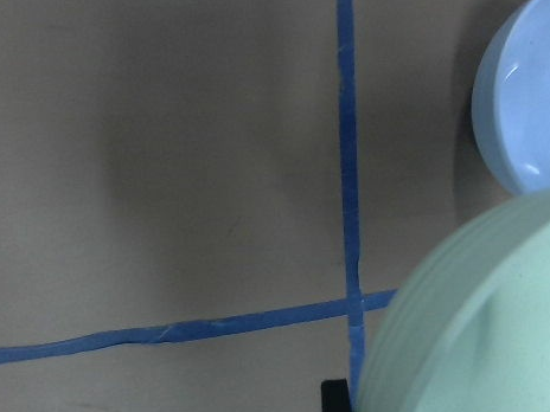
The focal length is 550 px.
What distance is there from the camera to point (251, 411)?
31.1cm

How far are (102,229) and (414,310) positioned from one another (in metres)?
0.194

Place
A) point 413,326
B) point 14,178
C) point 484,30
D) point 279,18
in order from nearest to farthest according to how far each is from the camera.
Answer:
point 413,326 < point 14,178 < point 279,18 < point 484,30

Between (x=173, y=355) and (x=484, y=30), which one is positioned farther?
(x=484, y=30)

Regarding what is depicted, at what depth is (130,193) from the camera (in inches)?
11.25

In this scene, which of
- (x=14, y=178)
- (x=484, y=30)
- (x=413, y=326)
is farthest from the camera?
(x=484, y=30)

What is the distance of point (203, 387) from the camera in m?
0.303

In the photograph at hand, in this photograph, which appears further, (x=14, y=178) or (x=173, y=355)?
(x=173, y=355)

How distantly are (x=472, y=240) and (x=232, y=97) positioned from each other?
0.611 ft

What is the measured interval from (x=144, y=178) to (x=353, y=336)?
15.1 centimetres

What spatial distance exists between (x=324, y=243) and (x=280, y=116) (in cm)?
7.6

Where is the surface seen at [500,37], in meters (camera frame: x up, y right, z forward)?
(0.088, 0.118, 0.281)

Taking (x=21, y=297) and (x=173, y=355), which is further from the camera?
(x=173, y=355)

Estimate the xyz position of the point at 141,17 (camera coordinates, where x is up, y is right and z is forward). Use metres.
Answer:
(0.093, -0.066, 0.280)

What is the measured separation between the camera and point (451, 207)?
1.086ft

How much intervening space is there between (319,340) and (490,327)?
0.547 feet

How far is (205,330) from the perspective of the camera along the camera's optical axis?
0.988ft

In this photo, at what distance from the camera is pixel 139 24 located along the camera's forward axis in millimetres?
280

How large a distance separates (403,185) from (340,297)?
7.6 centimetres

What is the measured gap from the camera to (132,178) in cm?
28.5

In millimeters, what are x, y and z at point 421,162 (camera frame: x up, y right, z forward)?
(26, 87, 323)

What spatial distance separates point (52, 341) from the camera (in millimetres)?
283

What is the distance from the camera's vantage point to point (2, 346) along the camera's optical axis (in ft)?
0.911
